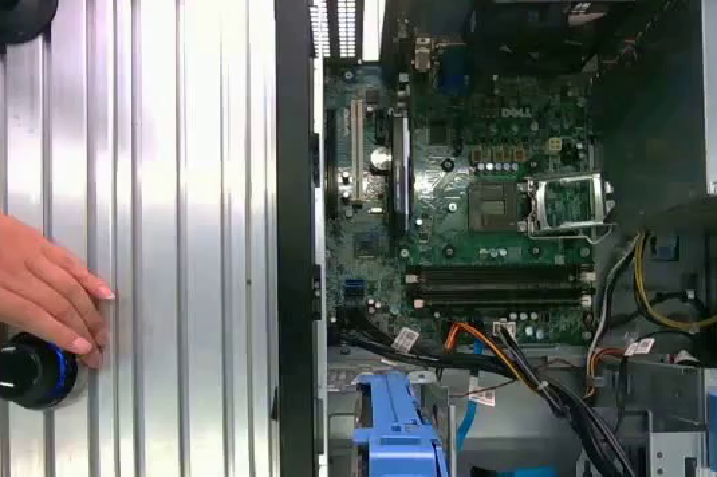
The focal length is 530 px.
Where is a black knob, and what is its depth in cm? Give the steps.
Location: (31, 370)
Endpoints: (17, 403), (45, 342)
Apparent size = √((45 - 17)² + (403 - 342)²) = 67 px
Real size ≈ 5.2 cm
Depth = focal length · real size / apparent size = 530 · 5.2 / 67 = 41.1 cm
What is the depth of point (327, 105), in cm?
45.4
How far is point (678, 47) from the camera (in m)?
0.347
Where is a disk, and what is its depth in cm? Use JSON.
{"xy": [400, 458], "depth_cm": 13.7}
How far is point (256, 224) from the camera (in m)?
0.473
